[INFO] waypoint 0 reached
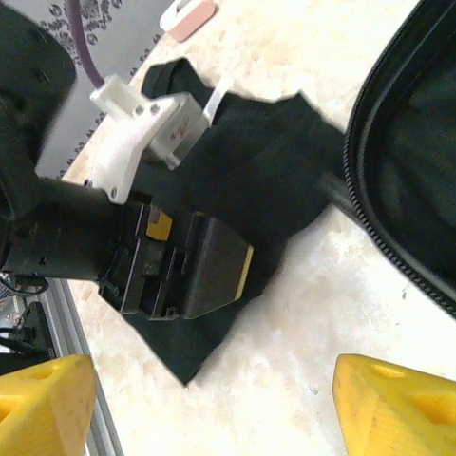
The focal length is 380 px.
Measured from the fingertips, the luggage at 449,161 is 4.8 inches away.
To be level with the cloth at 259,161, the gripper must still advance 8.5 inches.
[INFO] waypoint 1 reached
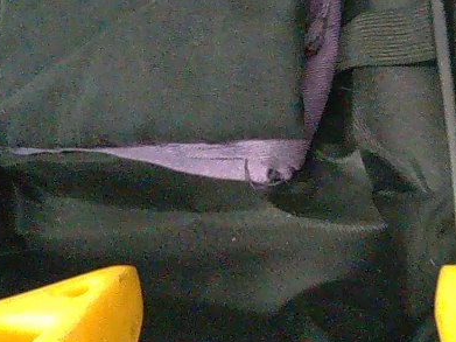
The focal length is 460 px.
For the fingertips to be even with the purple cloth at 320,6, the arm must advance 5.2 inches.
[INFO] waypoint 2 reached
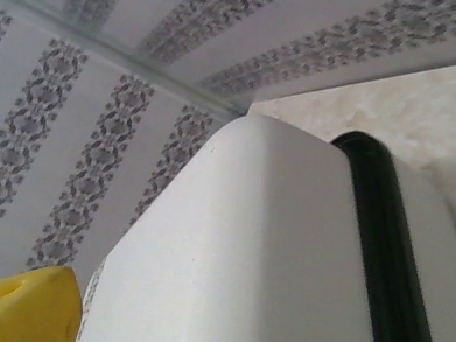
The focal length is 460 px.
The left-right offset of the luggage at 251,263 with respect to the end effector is 0.7 inches to the left.
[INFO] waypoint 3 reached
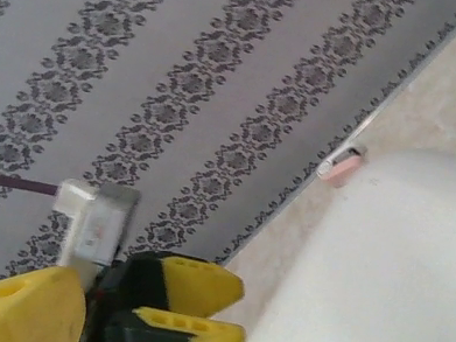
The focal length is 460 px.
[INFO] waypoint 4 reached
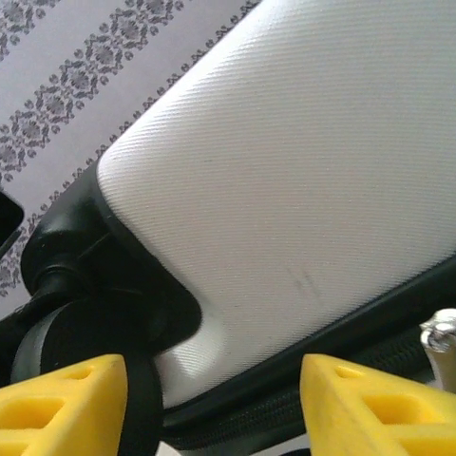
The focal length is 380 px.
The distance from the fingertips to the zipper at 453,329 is 2.7 inches.
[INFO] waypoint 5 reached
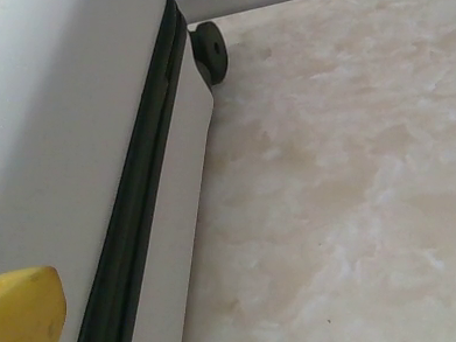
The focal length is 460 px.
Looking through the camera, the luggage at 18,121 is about 7.9 inches away.
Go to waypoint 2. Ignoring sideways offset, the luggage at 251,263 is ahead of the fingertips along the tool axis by 4.1 inches.
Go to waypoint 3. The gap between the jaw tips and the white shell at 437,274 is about 4.2 inches.
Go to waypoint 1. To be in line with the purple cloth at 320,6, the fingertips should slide 0.6 inches to the right.
